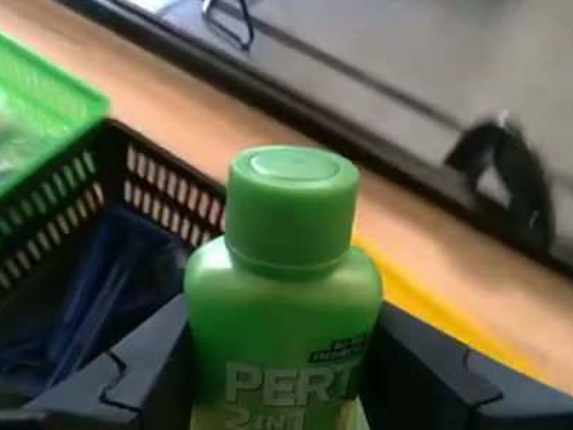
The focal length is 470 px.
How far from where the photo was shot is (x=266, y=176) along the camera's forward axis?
0.076 metres

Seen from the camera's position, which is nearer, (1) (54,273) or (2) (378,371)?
(2) (378,371)

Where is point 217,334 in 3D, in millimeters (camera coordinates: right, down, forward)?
(-12, 20, 79)

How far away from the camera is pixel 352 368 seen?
8.5cm

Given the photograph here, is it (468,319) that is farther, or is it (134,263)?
(468,319)

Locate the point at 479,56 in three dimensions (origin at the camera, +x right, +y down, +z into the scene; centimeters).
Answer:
(73.3, -60.5, 189.6)

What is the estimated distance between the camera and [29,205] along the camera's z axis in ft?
0.691

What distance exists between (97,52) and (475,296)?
0.311m

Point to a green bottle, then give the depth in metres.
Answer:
(283, 277), 0.077 metres

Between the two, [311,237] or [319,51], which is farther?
[319,51]

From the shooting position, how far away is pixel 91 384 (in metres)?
0.061

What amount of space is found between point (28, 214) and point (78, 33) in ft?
0.658

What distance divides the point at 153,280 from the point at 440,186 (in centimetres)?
19.6

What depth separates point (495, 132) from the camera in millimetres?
350

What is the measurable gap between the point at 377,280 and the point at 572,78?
2217mm

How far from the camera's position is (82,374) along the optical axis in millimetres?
62

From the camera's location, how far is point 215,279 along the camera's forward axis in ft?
0.260

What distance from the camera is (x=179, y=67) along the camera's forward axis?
0.349m
